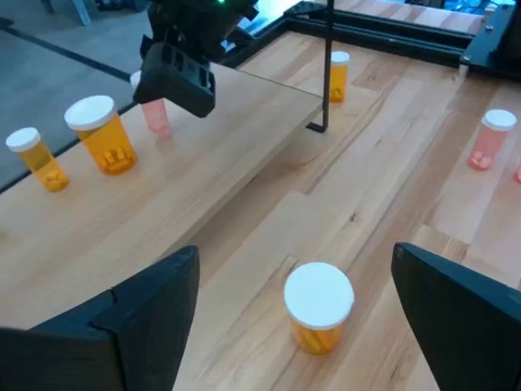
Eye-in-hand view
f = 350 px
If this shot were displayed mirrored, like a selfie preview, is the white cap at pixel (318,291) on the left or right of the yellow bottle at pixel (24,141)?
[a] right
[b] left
[b] left
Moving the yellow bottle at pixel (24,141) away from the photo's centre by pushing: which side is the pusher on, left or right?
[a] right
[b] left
[a] right
